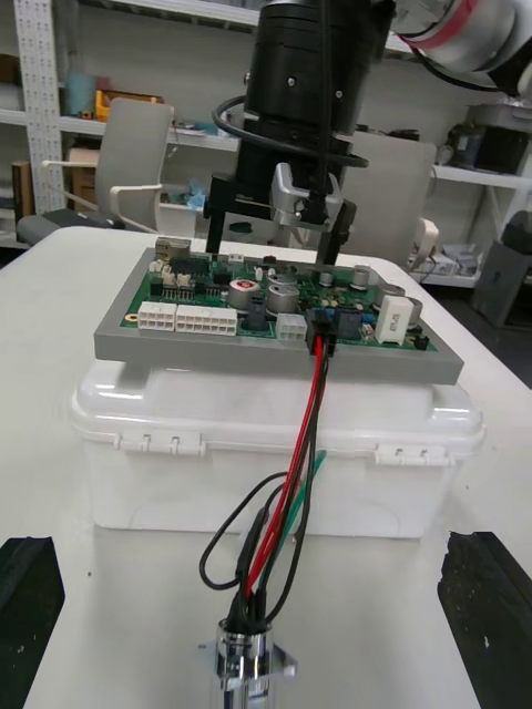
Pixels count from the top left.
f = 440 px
Estimate the distance from the camera to point (99, 96). Use a full sentence. Answer: Point (99, 96) sits 2.229m from the camera.
Estimate the distance from the camera to point (423, 137). Use a full sentence. Answer: Point (423, 137) sits 2.712m from the camera.
Estimate the distance from the camera to point (78, 74). Use a full sentence. Answer: Point (78, 74) sits 2.254m from the camera.
Estimate the distance from the camera to point (235, 490). Use a full sentence. Answer: Point (235, 490) sits 0.272m from the camera.
Estimate the distance from the camera to point (333, 612). Use a full sentence. Answer: Point (333, 612) sits 0.248m from the camera.
Estimate the distance from the camera to point (306, 62). Use a full sentence. Answer: Point (306, 62) sits 0.287m from the camera.
Is point (215, 597) out past 0.1m from the camera? Return a boolean. Answer: True
